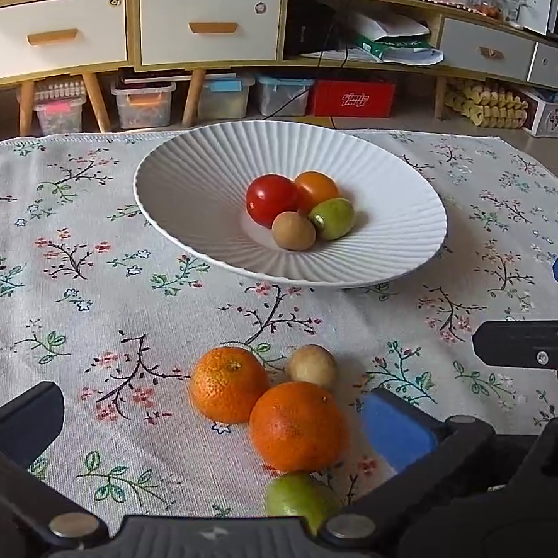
(1) If a level laser beam moves upward across the image from its bottom, which of the small tan fruit at (x=312, y=367) or the orange tomato at (x=315, y=191) does it cross first?
Solution: The small tan fruit.
(2) If the camera were level and pointing due north, would the yellow-and-white cabinet at (x=52, y=27) be toward the east or west?
Solution: West.
(3) Suppose a sound pulse were emitted from the camera. Which would it hit later, the orange tomato at (x=315, y=191) or the green fruit at (x=301, y=499)?
Solution: The orange tomato.
(4) With y measured downward from the top of the image, whose center has the higher y number, the green fruit at (x=301, y=499) or the red tomato at (x=271, y=200)?
Solution: The green fruit.
